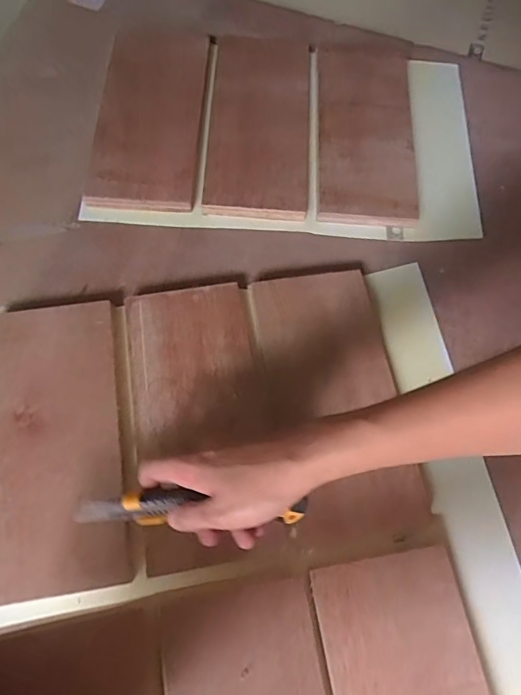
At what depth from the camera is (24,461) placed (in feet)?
1.385

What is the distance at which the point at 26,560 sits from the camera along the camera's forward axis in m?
0.389

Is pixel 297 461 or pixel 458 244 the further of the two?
pixel 458 244

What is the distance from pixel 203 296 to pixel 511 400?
311mm

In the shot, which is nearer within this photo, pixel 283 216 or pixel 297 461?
pixel 297 461

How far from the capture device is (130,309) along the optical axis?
0.486 m

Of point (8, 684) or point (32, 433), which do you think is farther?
point (32, 433)

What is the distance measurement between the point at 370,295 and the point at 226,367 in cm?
17.6

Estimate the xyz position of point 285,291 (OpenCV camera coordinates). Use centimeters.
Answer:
(2.6, -5.8, 49.8)

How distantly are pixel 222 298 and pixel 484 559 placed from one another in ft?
1.134

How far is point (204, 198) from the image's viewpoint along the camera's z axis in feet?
1.756

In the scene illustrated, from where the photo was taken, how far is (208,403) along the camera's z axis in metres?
0.449

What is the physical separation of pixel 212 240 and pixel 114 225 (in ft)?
0.364

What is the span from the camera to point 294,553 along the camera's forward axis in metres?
0.413

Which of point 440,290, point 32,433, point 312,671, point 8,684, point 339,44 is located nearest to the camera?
point 8,684

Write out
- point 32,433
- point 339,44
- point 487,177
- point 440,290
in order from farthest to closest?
1. point 339,44
2. point 487,177
3. point 440,290
4. point 32,433

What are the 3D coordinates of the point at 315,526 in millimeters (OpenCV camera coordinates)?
(48, 155, 418)

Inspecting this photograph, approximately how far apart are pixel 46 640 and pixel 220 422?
0.672 ft

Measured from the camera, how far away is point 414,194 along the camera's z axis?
0.561m

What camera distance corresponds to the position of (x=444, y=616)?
39.2cm

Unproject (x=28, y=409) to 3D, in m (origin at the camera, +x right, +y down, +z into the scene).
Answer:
(-0.211, 0.057, 0.440)

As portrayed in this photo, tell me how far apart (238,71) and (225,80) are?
0.022m

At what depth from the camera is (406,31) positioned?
0.796 m
